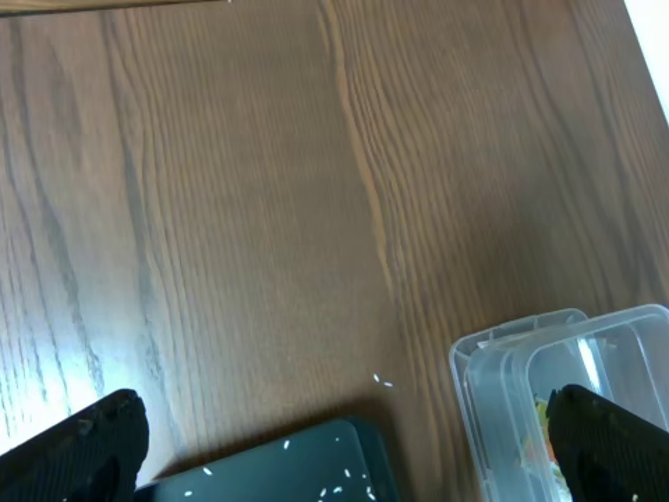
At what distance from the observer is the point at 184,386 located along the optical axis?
13.73 inches

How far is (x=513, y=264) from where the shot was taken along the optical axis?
0.42 metres

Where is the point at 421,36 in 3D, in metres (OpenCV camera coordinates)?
(0.087, -0.212, 0.446)

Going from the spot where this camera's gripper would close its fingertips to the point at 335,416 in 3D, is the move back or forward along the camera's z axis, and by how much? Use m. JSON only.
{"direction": "forward", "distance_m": 0.269}

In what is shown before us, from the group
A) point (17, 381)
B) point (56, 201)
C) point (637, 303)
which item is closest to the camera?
point (17, 381)

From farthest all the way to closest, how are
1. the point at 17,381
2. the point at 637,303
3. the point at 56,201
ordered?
the point at 637,303 → the point at 56,201 → the point at 17,381

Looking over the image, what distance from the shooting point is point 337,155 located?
1.333ft

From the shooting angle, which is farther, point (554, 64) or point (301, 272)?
point (554, 64)

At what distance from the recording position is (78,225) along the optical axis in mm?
358

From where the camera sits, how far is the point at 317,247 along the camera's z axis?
38.8 centimetres

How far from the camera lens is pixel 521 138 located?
0.44 metres

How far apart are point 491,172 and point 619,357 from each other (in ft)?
0.64

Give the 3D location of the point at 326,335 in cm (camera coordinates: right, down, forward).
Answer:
(-0.6, 7.0, 37.5)

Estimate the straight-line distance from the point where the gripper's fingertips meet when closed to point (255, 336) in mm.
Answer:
280

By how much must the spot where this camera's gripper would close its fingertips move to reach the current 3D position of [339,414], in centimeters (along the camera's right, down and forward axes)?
(0.3, 9.8, 26.9)

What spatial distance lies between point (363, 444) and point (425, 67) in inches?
13.74

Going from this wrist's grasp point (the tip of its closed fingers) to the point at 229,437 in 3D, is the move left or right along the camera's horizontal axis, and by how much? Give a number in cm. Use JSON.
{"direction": "left", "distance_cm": 8.2}

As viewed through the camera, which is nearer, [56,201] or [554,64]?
[56,201]

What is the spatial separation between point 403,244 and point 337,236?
59 mm

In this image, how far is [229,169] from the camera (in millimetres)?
387

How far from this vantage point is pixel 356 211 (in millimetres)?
400

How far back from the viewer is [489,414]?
14.42 inches

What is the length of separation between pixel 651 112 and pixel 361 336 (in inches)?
15.86

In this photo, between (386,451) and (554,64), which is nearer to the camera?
(386,451)

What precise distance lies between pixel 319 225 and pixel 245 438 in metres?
0.18

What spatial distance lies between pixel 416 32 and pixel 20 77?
0.35 m

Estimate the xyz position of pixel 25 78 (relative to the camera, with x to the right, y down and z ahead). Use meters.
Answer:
(-0.253, -0.141, 0.373)
